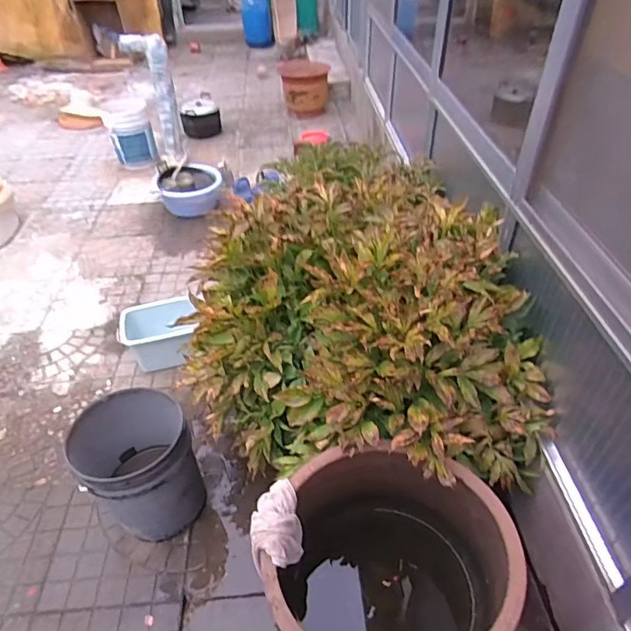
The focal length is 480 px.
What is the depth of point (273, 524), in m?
0.983
